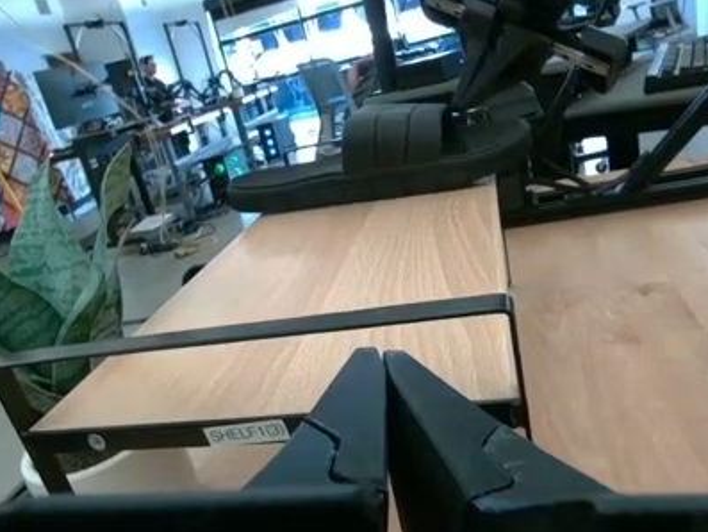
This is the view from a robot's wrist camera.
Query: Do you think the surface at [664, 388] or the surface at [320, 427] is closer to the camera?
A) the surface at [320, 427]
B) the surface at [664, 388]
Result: A
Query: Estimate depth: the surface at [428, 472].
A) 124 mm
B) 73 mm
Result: B
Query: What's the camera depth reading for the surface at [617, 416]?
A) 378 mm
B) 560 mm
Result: A
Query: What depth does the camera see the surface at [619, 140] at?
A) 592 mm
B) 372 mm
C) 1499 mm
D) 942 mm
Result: D
